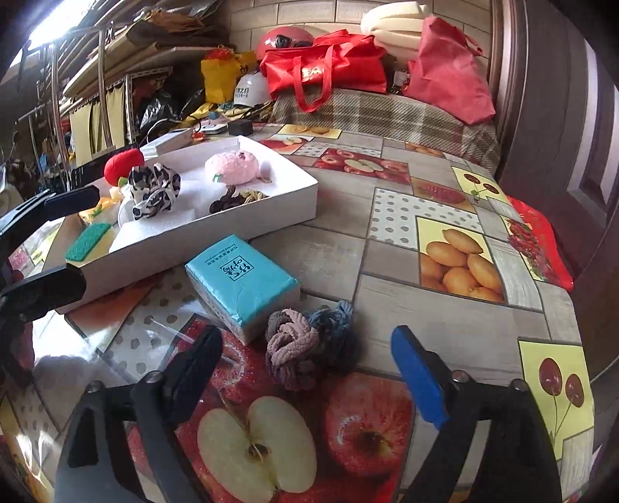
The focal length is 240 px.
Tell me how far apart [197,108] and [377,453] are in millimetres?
1206

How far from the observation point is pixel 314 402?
120mm

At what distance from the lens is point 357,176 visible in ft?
1.135

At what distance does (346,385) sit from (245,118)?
918 millimetres

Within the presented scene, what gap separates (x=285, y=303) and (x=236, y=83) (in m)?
1.030

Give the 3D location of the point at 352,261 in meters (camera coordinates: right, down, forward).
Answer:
(0.041, -0.001, 0.211)

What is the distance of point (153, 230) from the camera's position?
0.194 m

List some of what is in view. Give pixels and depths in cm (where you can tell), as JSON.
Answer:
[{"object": "green-and-yellow sponge", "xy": [90, 242]}, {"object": "fruit-print tablecloth", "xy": [445, 201], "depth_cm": 30.2}, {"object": "teal tissue pack", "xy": [241, 282], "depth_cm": 15.0}, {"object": "white cardboard box", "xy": [216, 240]}]

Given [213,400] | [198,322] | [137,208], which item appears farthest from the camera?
[137,208]

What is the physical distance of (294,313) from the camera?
4.95 inches

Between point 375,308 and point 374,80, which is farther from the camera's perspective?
point 374,80

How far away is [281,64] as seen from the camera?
1.892 ft

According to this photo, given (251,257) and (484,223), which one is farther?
(484,223)

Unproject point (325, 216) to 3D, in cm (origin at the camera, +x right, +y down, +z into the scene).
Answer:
(2.1, -5.1, 26.0)

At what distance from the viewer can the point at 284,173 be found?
0.283 m

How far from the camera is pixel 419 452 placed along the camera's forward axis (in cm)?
9.2

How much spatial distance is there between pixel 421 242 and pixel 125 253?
281 mm

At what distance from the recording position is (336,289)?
185 mm
